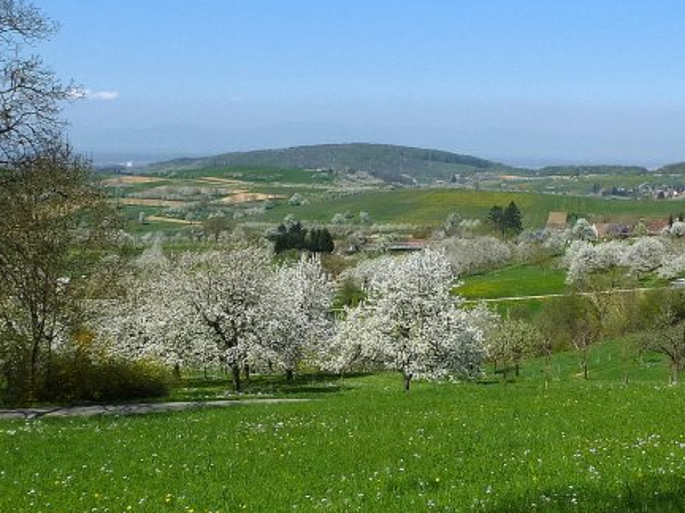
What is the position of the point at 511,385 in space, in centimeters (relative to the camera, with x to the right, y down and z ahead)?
(500, 380, 2379)

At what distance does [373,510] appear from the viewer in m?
8.81

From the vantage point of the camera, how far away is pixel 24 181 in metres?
23.2

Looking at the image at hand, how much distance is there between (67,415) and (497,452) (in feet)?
54.8

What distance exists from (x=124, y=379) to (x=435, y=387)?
14.9m

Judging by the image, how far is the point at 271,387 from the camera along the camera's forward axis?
46.7 m

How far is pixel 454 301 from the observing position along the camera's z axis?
47314mm

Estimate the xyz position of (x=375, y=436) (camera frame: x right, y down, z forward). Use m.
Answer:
(0.64, 3.18, 14.76)

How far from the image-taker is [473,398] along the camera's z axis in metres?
20.3

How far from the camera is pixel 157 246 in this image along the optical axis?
82973 mm

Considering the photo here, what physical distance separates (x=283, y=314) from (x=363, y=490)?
141ft

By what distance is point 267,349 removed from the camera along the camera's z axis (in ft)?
165

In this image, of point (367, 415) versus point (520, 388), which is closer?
point (367, 415)

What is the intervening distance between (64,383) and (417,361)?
18.7 m

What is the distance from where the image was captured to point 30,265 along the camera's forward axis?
79.9 feet

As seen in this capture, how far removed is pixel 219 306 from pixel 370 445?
36135 millimetres

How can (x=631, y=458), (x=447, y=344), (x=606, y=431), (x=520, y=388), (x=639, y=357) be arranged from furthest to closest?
(x=639, y=357), (x=447, y=344), (x=520, y=388), (x=606, y=431), (x=631, y=458)

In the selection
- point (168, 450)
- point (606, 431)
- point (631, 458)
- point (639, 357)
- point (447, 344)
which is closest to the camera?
point (631, 458)

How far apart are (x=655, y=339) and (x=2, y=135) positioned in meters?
45.7

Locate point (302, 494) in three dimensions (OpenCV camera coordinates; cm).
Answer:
(-43, 287, 1026)

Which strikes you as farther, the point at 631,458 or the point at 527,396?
the point at 527,396

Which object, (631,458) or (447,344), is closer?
(631,458)

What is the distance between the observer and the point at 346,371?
63580mm
